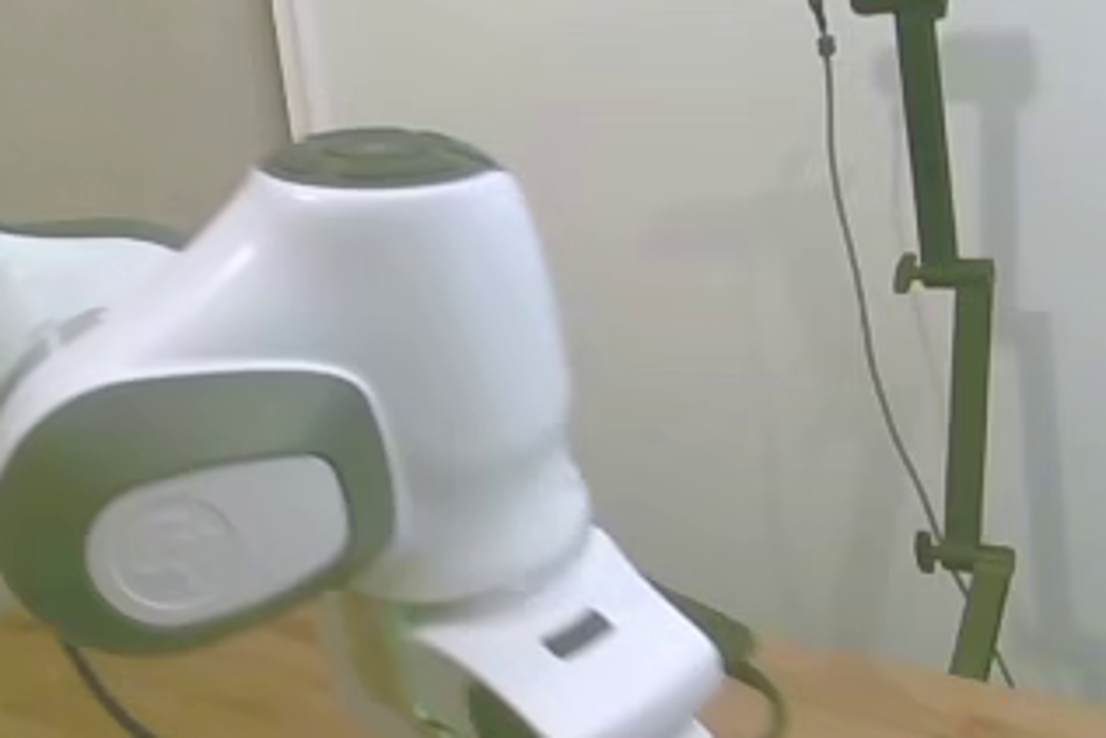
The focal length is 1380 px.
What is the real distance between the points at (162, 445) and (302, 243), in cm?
6.7
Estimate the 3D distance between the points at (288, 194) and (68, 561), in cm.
11.5
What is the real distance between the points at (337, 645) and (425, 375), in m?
0.19
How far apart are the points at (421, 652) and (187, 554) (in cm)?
9.1
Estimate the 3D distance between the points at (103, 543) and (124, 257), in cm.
12.6
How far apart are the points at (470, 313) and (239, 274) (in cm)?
6.5
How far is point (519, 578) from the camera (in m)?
0.42
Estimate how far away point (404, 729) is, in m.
0.52
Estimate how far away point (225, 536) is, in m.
0.37
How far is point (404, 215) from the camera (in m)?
0.37
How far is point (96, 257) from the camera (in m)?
0.46
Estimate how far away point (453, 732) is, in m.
0.48
